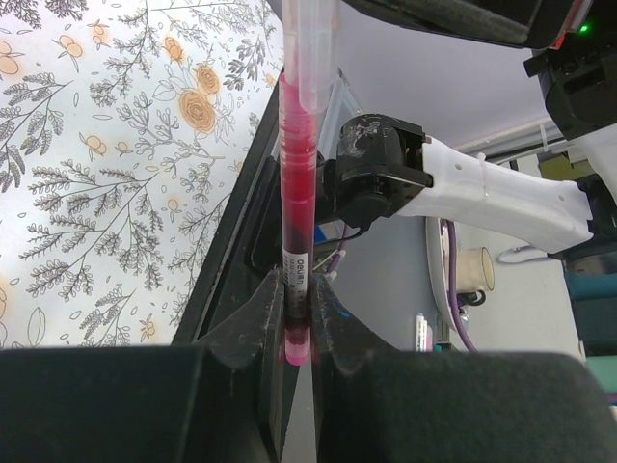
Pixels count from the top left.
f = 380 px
Report the depth value at the spot at pixel (139,204). [centimeters] Answer in a sentence.
Answer:
Its depth is about 27.0 cm.
Report the depth value at the spot at pixel (138,286). [centimeters] Answer in a sentence.
Answer:
Its depth is about 25.7 cm.
Report the depth value at the spot at pixel (364,135). [centimeters] Answer in a sentence.
Answer:
Its depth is about 32.3 cm.
Report the depth value at the spot at pixel (258,207). [centimeters] Answer in a sentence.
Answer:
Its depth is about 37.6 cm.
Report the depth value at the spot at pixel (499,174). [centimeters] Answer in a sentence.
Answer:
Its depth is about 34.1 cm.
